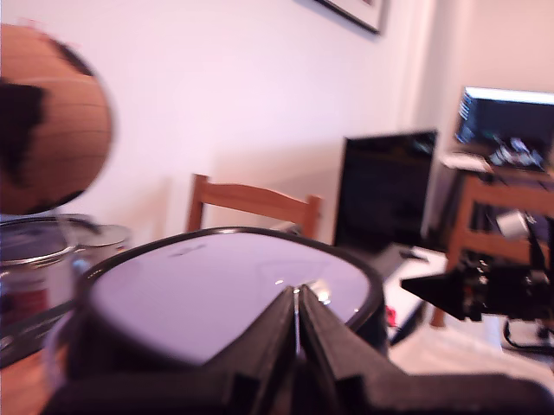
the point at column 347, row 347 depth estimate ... 0.09 m
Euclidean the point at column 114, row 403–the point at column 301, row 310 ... 0.07 m
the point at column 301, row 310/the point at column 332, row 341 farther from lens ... the point at column 301, row 310
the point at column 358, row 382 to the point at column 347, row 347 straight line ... 0.03 m
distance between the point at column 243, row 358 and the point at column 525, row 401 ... 0.05 m
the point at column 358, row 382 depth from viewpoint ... 0.06 m
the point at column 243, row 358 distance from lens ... 0.09 m
